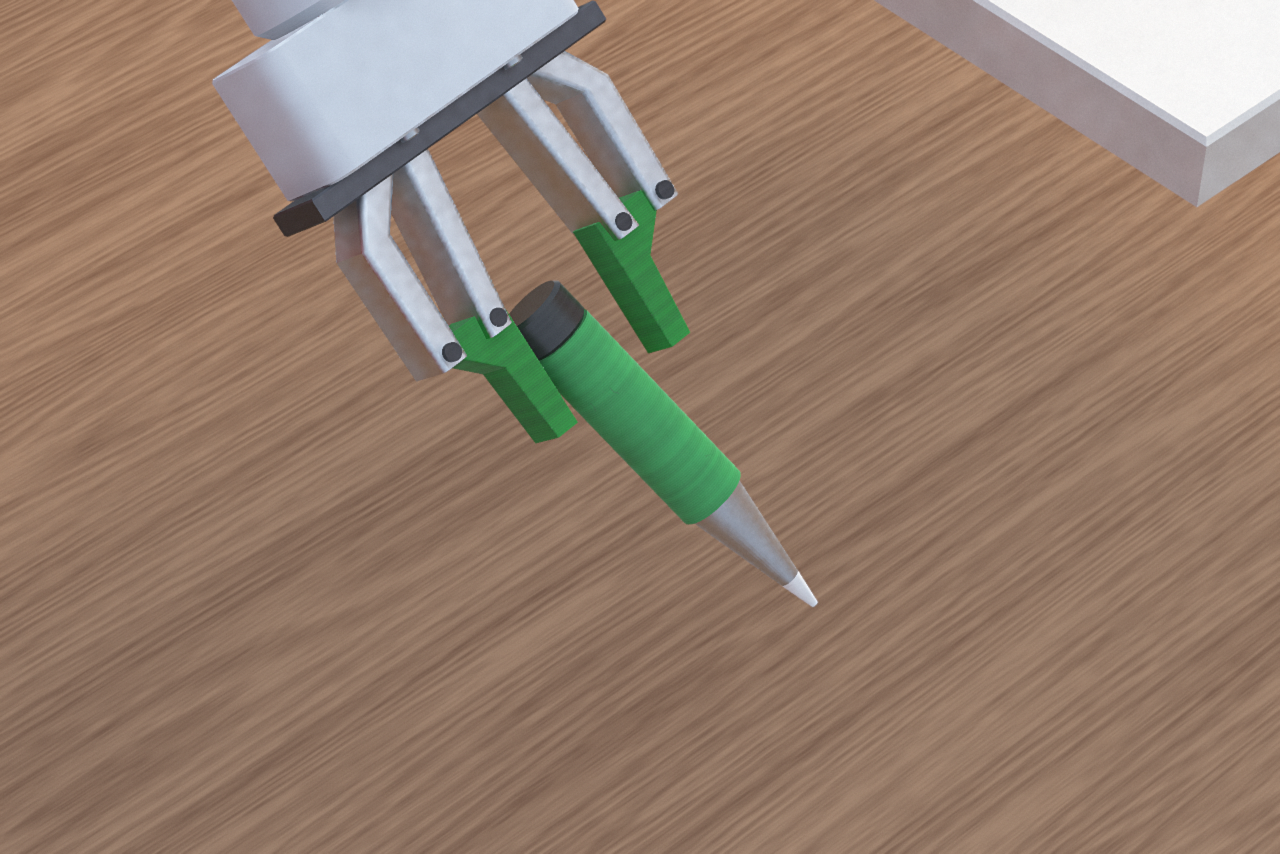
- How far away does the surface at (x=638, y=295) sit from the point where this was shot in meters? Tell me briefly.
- The distance from the camera to the surface at (x=638, y=295) is 0.796 meters.
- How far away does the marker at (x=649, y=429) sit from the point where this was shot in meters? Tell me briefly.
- The distance from the camera to the marker at (x=649, y=429) is 0.789 meters.
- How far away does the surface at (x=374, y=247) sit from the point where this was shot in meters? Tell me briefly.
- The distance from the camera to the surface at (x=374, y=247) is 0.757 meters.
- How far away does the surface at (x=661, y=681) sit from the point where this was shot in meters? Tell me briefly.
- The distance from the camera to the surface at (x=661, y=681) is 1.954 meters.
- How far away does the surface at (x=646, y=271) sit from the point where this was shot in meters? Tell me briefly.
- The distance from the camera to the surface at (x=646, y=271) is 0.797 meters.
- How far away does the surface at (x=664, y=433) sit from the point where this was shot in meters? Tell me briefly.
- The distance from the camera to the surface at (x=664, y=433) is 0.790 meters.
